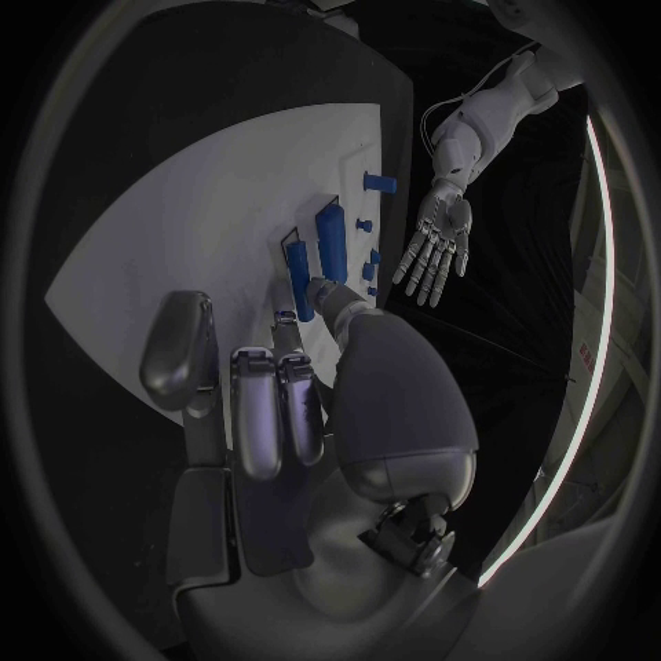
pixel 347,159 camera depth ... 0.176 metres
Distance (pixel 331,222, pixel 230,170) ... 0.080 metres
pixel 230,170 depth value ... 0.084 metres
